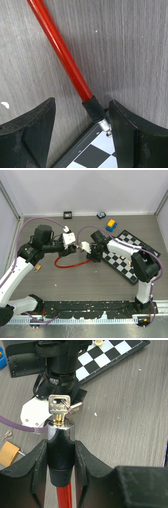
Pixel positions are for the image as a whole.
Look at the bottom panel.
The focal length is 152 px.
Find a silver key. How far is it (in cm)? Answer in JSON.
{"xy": [58, 405], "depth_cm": 12.3}
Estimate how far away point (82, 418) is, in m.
0.439
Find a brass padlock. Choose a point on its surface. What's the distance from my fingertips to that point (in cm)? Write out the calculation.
Where the fingertips would meet: pixel (59, 443), depth: about 14.9 cm
Brass padlock: pixel (8, 453), depth: about 44.0 cm
Forward = object depth - fingertip depth = 44.0 - 14.9 = 29.1 cm
Right of the fingertips: about -15.6 cm
Down from the fingertips: about 6.8 cm
Total distance = sqrt(forward^2 + right^2 + down^2) = sqrt(29.1^2 + (-15.6)^2 + 6.8^2) = 33.7 cm
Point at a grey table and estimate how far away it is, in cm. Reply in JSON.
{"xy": [124, 410], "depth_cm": 42.0}
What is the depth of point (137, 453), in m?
0.388
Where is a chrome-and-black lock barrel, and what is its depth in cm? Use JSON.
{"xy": [61, 431], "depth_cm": 11.9}
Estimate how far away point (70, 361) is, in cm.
24.3
